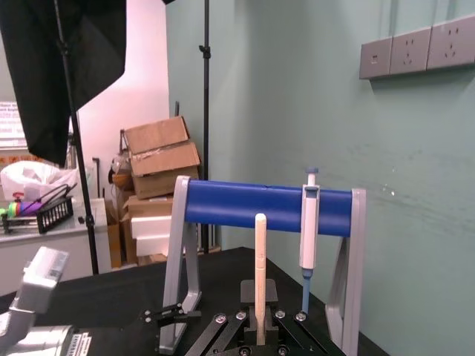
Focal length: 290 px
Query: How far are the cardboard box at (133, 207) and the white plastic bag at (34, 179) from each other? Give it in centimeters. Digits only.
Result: 54.3
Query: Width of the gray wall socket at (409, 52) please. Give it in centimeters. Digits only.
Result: 7.9
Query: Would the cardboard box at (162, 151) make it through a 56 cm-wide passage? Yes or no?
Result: yes
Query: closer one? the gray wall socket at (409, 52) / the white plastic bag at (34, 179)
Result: gray wall socket
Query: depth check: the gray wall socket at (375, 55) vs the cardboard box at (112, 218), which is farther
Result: cardboard box
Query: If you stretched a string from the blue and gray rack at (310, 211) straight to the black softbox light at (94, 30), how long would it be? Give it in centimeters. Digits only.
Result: 104.9
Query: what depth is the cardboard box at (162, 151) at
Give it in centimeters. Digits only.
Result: 171.7
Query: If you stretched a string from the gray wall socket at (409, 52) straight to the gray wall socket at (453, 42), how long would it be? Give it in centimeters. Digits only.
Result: 8.6
